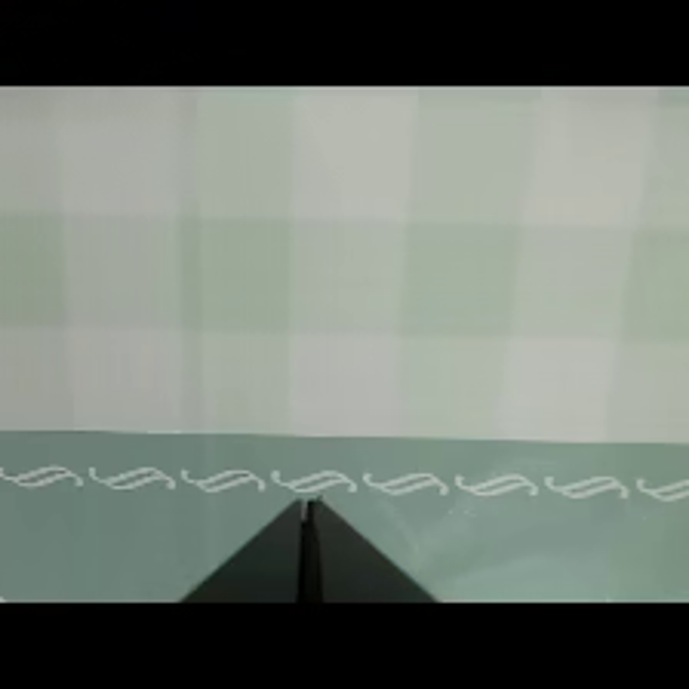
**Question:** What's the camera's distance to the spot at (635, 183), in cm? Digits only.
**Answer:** 25.3

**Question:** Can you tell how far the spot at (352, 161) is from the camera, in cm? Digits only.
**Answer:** 25.0

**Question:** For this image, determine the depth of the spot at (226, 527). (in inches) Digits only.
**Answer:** 11.5

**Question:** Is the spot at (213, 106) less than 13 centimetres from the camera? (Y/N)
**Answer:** N.

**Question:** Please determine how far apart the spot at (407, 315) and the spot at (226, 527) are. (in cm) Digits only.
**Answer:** 11.4

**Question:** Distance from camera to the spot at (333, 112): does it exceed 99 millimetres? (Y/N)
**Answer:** Y.

